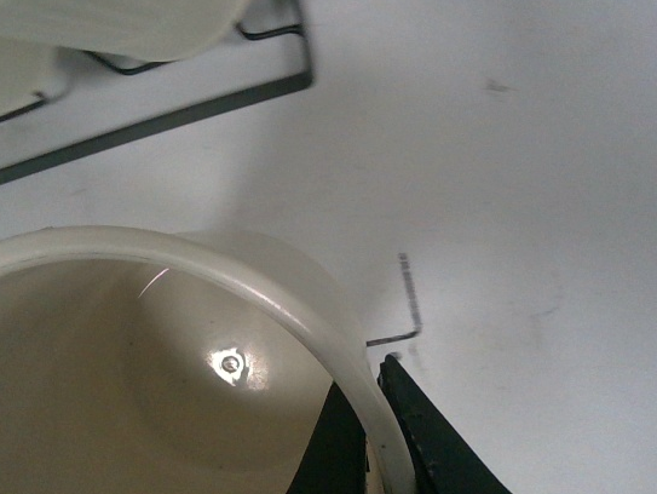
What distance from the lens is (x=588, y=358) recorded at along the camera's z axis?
0.194m

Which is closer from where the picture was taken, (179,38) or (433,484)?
(433,484)

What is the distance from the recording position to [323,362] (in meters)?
0.070

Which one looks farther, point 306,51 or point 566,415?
point 306,51

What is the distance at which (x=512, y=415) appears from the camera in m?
0.197

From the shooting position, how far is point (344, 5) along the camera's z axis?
0.744ft

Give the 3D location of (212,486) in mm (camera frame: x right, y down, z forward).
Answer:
(-36, 74, 145)

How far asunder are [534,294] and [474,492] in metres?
0.151

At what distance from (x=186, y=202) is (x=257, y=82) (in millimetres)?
66

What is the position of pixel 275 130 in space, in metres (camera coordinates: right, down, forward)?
(-0.025, -0.055, 0.227)

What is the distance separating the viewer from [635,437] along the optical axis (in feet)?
0.619

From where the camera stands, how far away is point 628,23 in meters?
0.203

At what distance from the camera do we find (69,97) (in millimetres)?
244

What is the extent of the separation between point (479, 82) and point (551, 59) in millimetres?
30

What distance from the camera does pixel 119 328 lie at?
148mm

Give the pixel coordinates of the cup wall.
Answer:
(286,293)

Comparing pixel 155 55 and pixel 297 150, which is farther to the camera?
pixel 297 150
